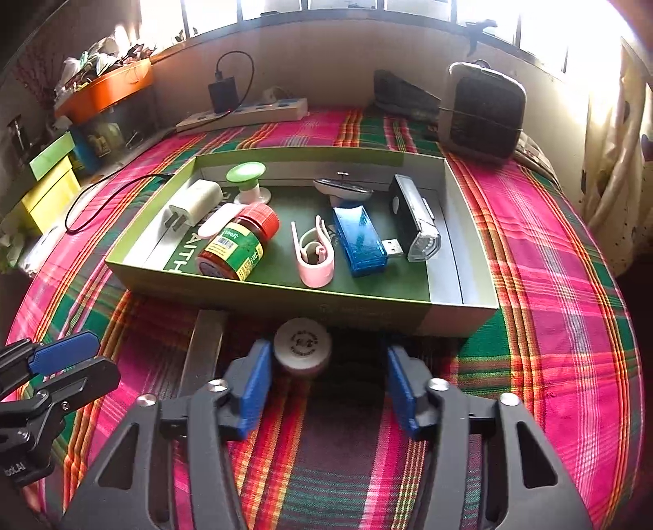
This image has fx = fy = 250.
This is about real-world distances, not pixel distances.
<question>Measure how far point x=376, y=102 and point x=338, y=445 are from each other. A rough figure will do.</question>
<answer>517 millimetres</answer>
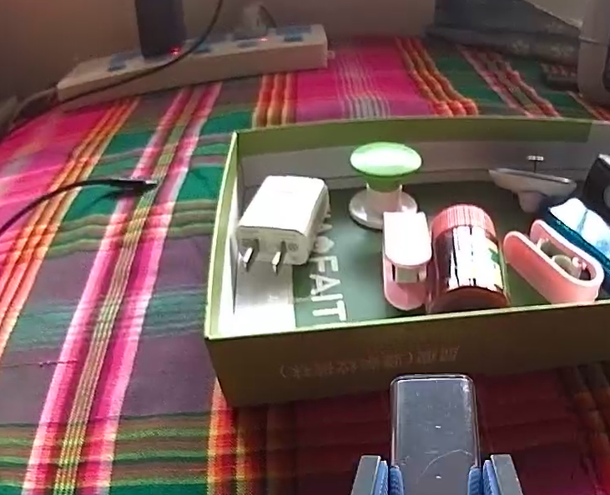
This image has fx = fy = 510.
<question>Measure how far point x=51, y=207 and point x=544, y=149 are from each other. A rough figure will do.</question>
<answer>303 millimetres</answer>
